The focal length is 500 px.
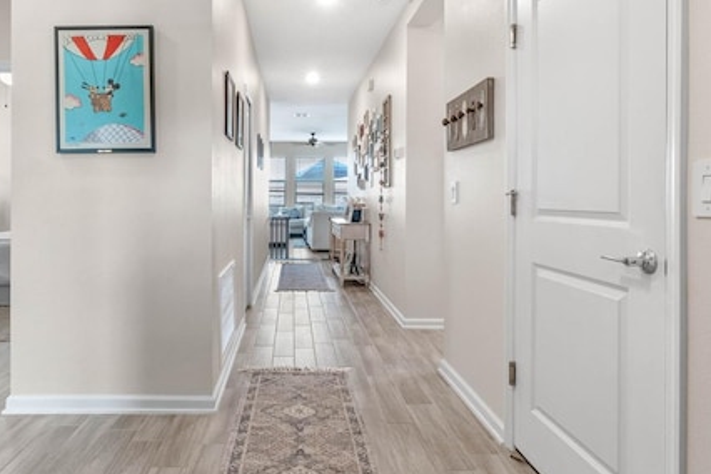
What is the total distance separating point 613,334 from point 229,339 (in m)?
2.22

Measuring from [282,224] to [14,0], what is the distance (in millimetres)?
7888

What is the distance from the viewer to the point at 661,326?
1388mm

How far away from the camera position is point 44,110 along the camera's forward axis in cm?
224

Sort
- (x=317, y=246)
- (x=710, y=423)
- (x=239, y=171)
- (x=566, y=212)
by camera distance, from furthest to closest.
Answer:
(x=317, y=246) > (x=239, y=171) > (x=566, y=212) > (x=710, y=423)

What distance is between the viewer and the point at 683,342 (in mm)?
1329

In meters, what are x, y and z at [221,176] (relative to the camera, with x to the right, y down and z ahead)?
(-0.78, -0.35, 2.75)

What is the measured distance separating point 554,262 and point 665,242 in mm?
509

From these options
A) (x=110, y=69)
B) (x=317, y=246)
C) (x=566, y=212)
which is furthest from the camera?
(x=317, y=246)

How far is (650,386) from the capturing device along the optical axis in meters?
1.44

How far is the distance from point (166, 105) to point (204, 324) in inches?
43.3

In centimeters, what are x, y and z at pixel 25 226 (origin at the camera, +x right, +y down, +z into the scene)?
(-163, -5, 227)

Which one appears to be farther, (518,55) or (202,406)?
(202,406)

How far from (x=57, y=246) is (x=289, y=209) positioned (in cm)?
965

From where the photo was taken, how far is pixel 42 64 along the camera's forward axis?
87.4 inches

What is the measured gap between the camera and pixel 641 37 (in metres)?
1.39

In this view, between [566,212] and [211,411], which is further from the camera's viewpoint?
[211,411]

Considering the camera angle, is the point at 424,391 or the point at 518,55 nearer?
the point at 518,55

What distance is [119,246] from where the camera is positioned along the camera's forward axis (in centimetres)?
233

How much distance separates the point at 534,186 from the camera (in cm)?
199

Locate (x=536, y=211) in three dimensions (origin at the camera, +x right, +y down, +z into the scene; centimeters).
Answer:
(68, -11, 198)

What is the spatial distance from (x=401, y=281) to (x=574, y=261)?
2706 millimetres

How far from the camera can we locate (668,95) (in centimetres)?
132
